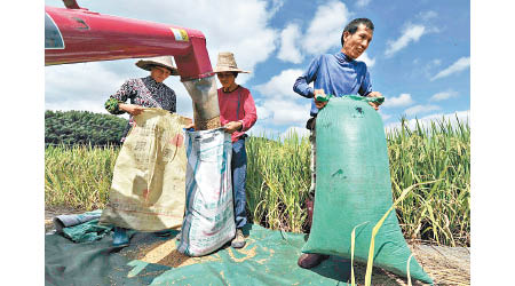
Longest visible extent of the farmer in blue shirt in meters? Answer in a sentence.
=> The longest measurement of the farmer in blue shirt is around 1.76 meters.
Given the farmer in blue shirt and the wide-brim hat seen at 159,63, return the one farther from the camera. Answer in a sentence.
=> Of the two, the farmer in blue shirt and the wide-brim hat seen at 159,63, the farther is the wide-brim hat.
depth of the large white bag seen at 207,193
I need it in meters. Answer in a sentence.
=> The distance from the camera to the large white bag seen at 207,193 is 2.04 meters.
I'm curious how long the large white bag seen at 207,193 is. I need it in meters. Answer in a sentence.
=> The length of the large white bag seen at 207,193 is about 0.93 meters.
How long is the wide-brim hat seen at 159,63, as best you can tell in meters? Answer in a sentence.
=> The object referred to as the wide-brim hat seen at 159,63 is roughly 0.36 meters long.
